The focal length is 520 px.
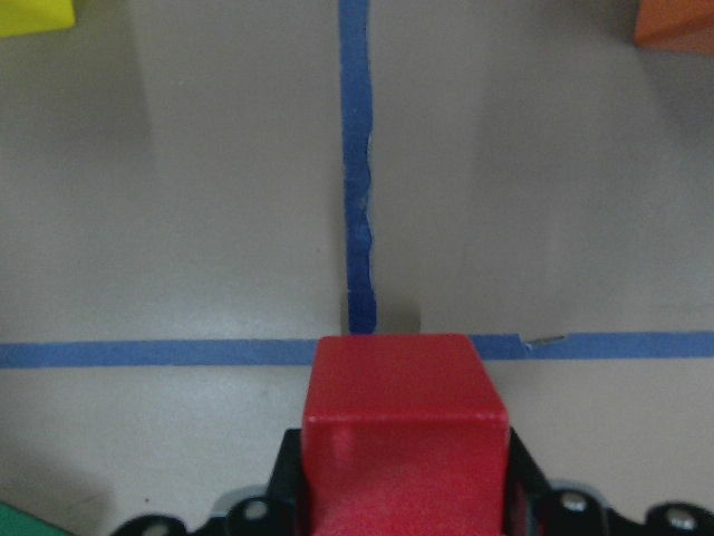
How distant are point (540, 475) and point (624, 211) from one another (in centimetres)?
9.0

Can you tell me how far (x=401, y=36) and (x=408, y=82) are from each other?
1.3 cm

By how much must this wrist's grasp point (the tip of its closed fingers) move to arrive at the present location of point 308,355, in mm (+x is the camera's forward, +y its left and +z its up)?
(25, 31, 27)

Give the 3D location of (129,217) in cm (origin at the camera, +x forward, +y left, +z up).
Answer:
(17.5, 7.9, 1.6)

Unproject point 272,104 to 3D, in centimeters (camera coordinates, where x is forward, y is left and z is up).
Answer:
(16.3, 2.9, 5.1)

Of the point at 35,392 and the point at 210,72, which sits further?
the point at 35,392

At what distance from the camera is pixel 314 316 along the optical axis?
181 mm

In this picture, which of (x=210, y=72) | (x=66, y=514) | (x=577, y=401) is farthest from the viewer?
(x=66, y=514)

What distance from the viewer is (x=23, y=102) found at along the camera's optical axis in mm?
166

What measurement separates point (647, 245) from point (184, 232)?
154 mm

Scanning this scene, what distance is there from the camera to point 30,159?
0.562 feet

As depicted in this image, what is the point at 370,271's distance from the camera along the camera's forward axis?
17.6 centimetres

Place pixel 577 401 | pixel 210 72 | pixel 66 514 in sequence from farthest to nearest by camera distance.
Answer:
pixel 66 514, pixel 577 401, pixel 210 72

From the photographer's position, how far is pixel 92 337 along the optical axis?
0.187m

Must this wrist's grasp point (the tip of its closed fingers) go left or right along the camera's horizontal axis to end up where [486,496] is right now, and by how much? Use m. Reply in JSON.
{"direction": "right", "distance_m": 0.019}

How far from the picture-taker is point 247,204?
17.2 centimetres

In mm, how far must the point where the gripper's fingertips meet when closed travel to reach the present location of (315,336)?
50

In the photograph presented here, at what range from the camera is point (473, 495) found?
0.123 metres

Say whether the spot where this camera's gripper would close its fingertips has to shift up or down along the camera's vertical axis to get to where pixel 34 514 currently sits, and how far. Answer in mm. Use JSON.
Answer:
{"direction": "down", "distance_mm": 41}

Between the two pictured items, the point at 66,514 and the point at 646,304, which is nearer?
the point at 646,304

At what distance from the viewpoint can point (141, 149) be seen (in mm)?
169

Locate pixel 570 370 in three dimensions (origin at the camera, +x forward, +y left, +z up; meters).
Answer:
(0.181, -0.073, -0.037)

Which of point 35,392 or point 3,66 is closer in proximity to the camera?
point 3,66

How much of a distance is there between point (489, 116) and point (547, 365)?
0.088 m

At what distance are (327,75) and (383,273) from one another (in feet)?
0.217

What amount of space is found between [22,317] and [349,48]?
0.490ft

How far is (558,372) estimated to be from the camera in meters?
0.182
